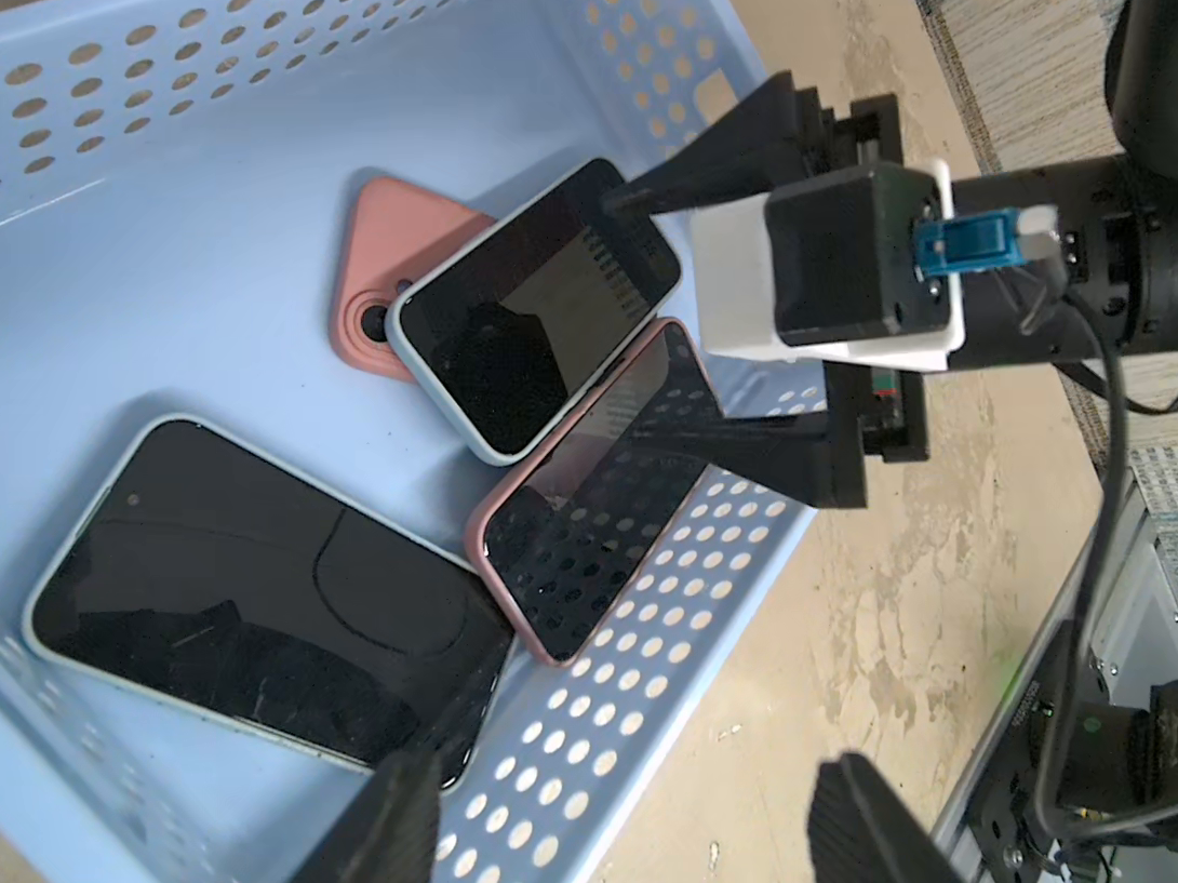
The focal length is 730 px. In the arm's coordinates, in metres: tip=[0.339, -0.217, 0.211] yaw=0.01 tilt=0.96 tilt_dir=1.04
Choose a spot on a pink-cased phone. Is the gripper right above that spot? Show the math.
Pink-cased phone: at (410, 227)
Where the gripper would land: (307, 692)
Offset right in the picture ≈ 0.018 m
Offset up in the picture ≈ 0.158 m
Picture right, in the arm's axes = (cos(yaw), sin(yaw)) = (cos(0.01), sin(0.01)) = (1.000, 0.010)
Picture up, in the arm's axes = (-sin(yaw), cos(yaw)) = (-0.010, 1.000)
Move = offset right · picture right + offset up · picture up = 0.018 · (1.000, 0.010) + 0.158 · (-0.010, 1.000) = (0.016, 0.158) m
Goal = tip + move = (0.339, -0.217) + (0.016, 0.158) = (0.355, -0.059) m
Distance to move = √(0.016² + 0.158²) = 0.159 m
Lined up (within 0.02 m)? 0.159 ≥ 0.02, so no
